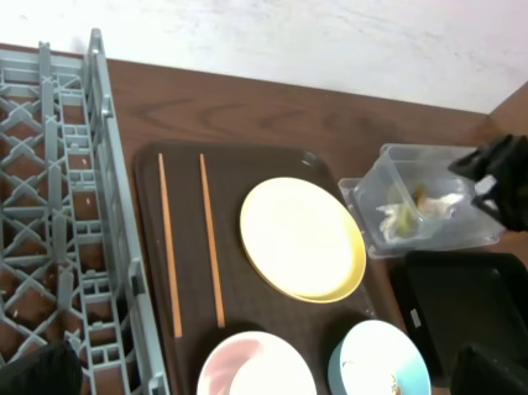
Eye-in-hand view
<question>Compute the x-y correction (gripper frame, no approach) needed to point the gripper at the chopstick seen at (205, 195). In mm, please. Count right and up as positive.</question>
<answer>-70, -124</answer>
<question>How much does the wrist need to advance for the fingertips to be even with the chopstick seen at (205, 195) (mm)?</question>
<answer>408</answer>
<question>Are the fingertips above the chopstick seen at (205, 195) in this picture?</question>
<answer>no</answer>
